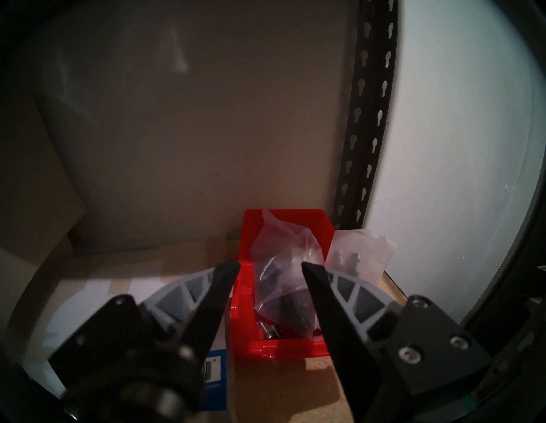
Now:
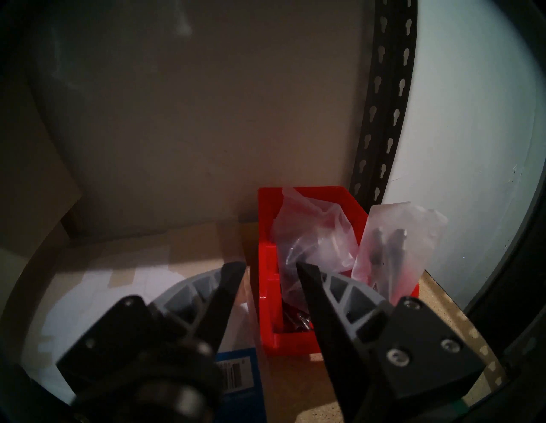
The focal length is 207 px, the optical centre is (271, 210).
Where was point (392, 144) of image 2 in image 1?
[370, 170]
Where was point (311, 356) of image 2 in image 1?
[279, 362]
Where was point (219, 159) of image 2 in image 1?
[212, 181]
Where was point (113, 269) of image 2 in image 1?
[112, 278]
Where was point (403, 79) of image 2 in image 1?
[380, 111]
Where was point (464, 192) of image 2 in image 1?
[450, 212]
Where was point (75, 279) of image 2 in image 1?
[78, 286]
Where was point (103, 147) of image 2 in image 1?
[106, 167]
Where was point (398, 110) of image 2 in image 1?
[376, 139]
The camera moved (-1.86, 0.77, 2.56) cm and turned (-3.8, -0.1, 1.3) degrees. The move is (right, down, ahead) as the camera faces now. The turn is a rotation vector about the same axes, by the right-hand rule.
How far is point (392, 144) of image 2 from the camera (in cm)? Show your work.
Same point in image 1: (370, 170)
Lens distortion: too large to triangulate
Depth ≈ 26.8 cm
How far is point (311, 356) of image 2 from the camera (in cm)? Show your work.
Same point in image 1: (279, 362)
Lens distortion: too large to triangulate
Depth ≈ 15.2 cm
